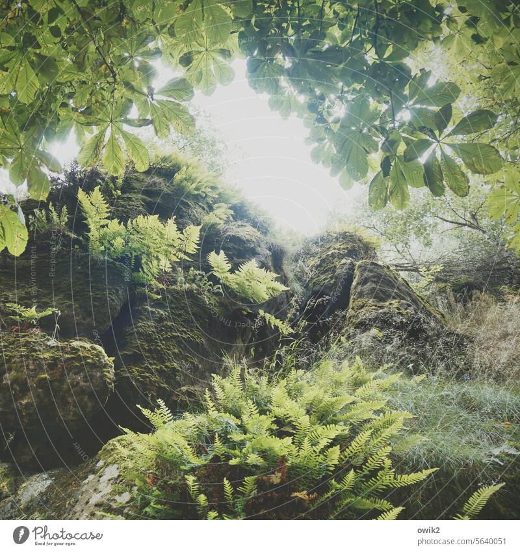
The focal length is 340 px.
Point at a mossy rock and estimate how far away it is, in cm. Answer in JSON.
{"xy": [174, 346], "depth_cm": 170.2}
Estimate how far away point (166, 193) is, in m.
2.374
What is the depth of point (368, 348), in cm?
197.6
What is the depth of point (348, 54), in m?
0.986
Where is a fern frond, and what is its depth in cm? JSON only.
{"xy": [478, 502], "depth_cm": 97.8}
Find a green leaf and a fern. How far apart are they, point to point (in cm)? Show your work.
Green leaf: pixel (479, 157), depth ≈ 86.6 cm
Fern: pixel (283, 446), depth ≈ 102.3 cm
Offset in the image plane ≈ 95.1 cm
Depth offset = 102.3 - 86.6 = 15.7 cm
Straight-line distance = sqrt(offset in the image plane^2 + depth offset^2) = sqrt(95.1^2 + 15.7^2) = 96.4 cm
